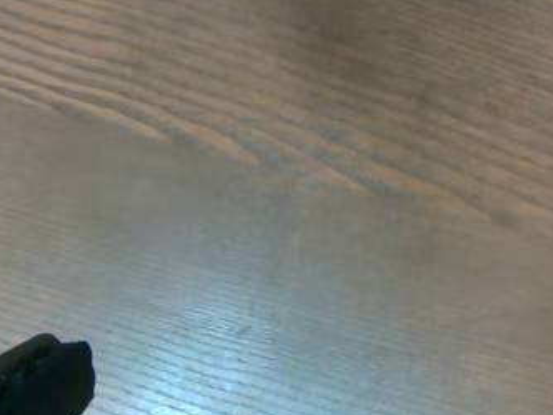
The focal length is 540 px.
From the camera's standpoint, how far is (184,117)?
36.4 cm

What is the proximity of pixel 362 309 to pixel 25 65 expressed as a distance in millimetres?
273

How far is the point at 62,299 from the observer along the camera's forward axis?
0.367 m

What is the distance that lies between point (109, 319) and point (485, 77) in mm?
298

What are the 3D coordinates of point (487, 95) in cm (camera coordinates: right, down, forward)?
(14.5, -7.7, 35.6)

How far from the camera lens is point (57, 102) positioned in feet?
1.206

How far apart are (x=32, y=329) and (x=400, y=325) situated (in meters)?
0.237

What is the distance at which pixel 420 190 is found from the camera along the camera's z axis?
0.358 metres

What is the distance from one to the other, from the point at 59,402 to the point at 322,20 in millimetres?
320

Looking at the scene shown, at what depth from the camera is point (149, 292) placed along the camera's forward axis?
365 millimetres

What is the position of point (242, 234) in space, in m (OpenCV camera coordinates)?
(-0.021, 0.017, 0.362)

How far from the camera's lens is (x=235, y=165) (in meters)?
0.363

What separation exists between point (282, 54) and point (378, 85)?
6.9 cm

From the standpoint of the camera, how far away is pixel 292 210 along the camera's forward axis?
361mm

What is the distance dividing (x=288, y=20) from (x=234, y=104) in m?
0.068

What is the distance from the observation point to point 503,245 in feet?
1.166

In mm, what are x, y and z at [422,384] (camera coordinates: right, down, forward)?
(97, 117, 357)

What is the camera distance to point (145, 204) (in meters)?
0.365
